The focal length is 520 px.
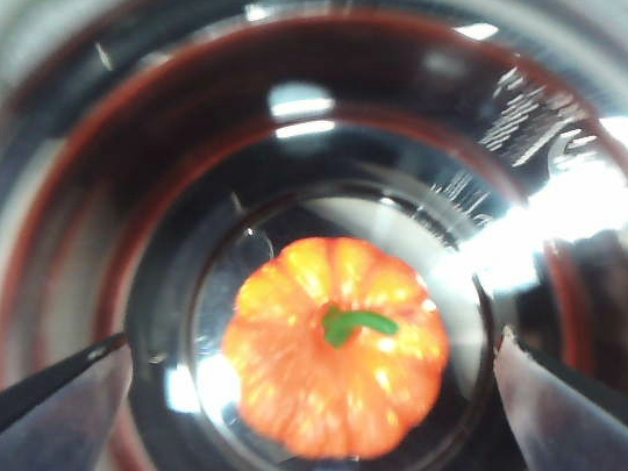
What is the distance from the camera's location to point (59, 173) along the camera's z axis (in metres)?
0.172

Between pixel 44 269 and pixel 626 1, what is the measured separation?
0.325 metres

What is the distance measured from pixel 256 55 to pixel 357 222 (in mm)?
81

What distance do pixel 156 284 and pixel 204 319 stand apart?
2.4 centimetres

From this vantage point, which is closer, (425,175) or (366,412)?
(366,412)

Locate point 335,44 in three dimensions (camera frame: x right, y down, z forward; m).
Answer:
(0.007, -0.066, 0.184)

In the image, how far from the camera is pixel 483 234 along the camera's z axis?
8.44 inches

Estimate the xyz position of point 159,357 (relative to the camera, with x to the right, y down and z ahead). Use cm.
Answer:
(-6.1, 4.9, 20.8)

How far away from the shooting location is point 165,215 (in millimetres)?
211

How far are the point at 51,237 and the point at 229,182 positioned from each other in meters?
0.072

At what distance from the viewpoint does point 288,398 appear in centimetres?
16.3

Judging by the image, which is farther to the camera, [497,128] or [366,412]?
[497,128]

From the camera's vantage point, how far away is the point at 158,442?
0.648 ft

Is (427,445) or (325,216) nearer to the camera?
(427,445)

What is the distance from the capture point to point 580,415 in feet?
0.302

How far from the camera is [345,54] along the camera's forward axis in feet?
0.613

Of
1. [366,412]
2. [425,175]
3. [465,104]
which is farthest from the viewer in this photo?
[425,175]

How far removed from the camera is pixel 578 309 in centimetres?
19.2

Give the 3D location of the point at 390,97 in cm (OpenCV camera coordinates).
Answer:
(2.9, -5.2, 19.8)

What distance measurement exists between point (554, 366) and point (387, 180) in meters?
0.125

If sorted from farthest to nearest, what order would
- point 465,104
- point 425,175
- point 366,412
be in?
point 425,175, point 465,104, point 366,412

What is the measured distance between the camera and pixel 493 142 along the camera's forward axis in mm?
194

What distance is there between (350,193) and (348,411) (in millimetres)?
99
